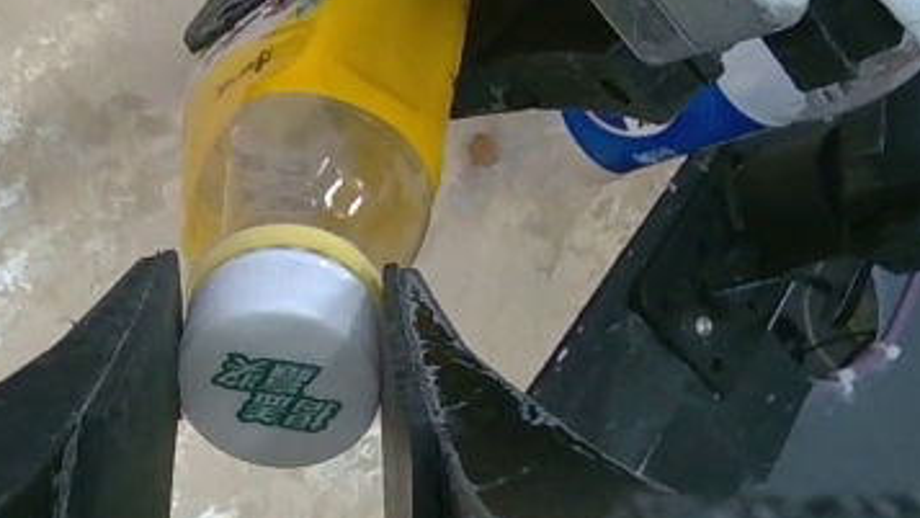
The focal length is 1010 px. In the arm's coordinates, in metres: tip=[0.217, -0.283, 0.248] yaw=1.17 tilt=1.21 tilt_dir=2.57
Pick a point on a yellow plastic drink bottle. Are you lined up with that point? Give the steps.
Yellow plastic drink bottle: pixel (336, 91)
Going straight down, the gripper lands at: (277, 277)
Error right in the picture: about 0.016 m
Error up in the picture: about 0.036 m
Picture right, in the arm's axes = (cos(yaw), sin(yaw)) = (cos(1.17), sin(1.17)) = (0.390, 0.921)
Picture up, in the arm's axes = (-sin(yaw), cos(yaw)) = (-0.921, 0.390)
Move = error right * picture right + error up * picture up = 0.016 * (0.390, 0.921) + 0.036 * (-0.921, 0.390) = (-0.027, 0.029) m
New position = tip + move = (0.217, -0.283) + (-0.027, 0.029) = (0.190, -0.254) m
Length of the move = sqrt((-0.027)^2 + 0.029^2) = 0.040 m
Lined up (within 0.02 m)? 0.040 >= 0.02, so no
